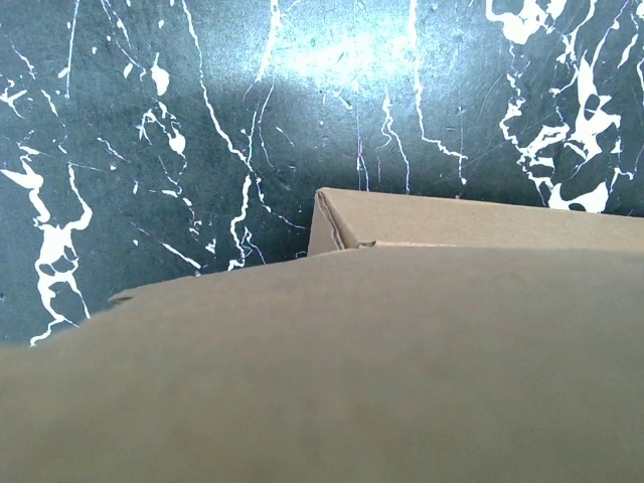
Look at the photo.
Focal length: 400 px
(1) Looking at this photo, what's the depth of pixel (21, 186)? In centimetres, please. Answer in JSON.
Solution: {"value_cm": 14.4}
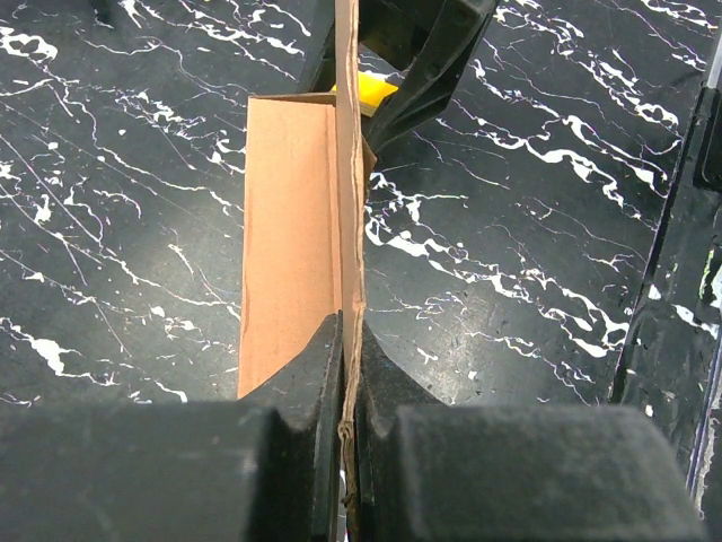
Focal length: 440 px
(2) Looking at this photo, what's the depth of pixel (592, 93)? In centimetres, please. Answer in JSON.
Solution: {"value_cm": 41.8}
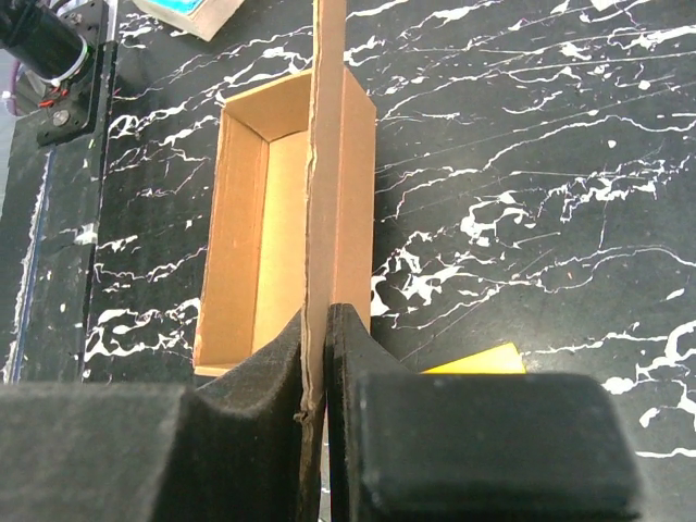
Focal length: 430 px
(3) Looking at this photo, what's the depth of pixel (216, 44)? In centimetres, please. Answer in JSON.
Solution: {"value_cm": 42.2}
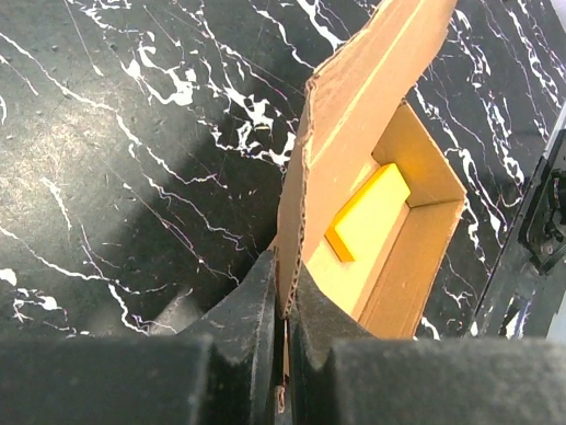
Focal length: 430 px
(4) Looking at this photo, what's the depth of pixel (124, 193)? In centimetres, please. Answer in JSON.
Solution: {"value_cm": 23.0}
